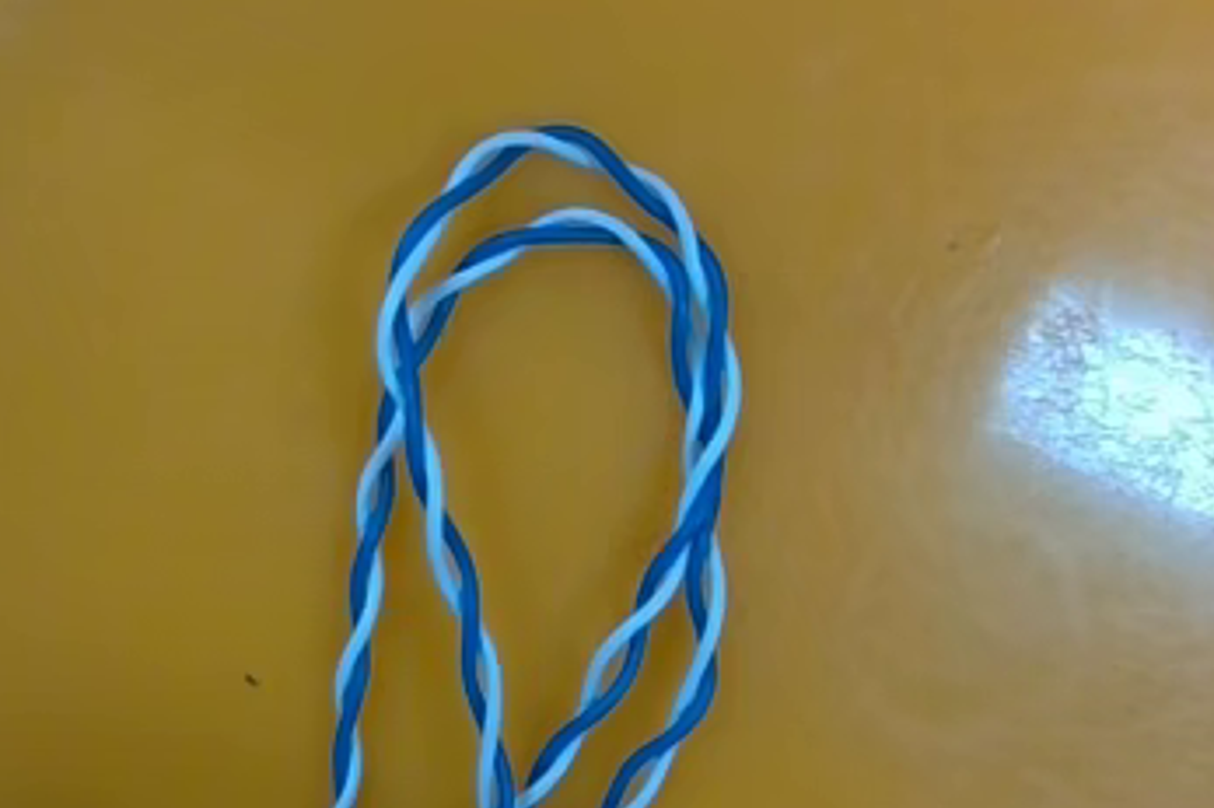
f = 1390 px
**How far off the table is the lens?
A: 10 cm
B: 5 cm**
A

